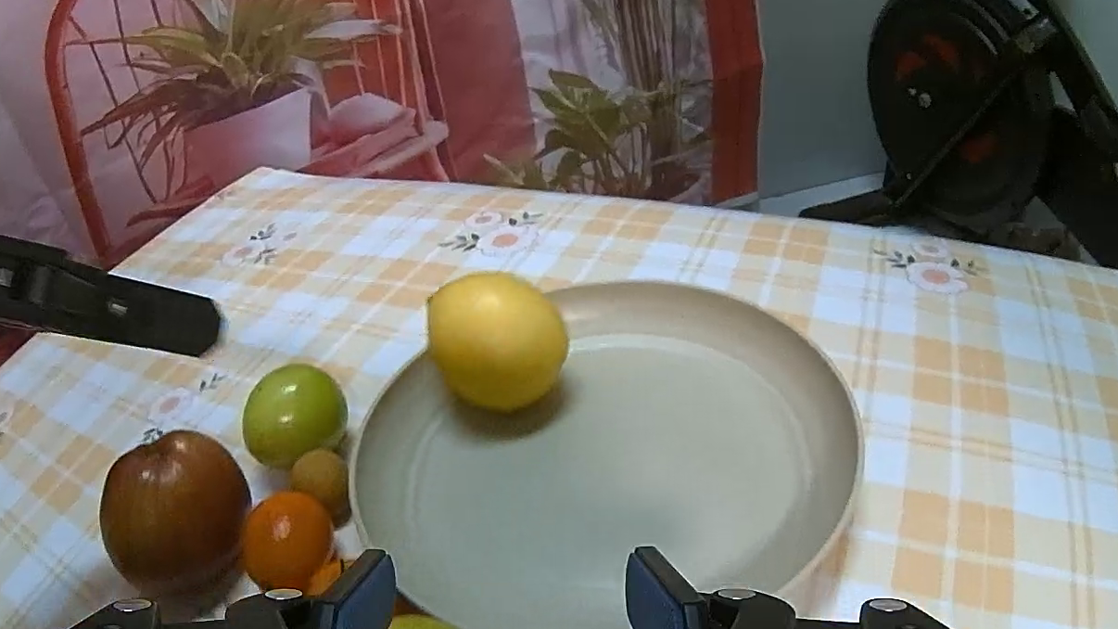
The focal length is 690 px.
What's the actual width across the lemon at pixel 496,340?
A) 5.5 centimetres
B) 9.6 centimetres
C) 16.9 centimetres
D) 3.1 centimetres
A
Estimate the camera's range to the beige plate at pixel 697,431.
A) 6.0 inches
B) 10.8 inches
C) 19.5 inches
B
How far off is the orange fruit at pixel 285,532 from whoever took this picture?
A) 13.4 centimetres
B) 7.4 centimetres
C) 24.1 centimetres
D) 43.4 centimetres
C
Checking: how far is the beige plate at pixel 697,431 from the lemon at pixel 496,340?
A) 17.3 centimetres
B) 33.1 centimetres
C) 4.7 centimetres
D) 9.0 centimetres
D
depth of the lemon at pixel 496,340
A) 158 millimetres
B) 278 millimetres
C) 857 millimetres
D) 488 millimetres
B
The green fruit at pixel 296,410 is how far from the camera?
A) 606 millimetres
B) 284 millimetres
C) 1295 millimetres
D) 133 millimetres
B
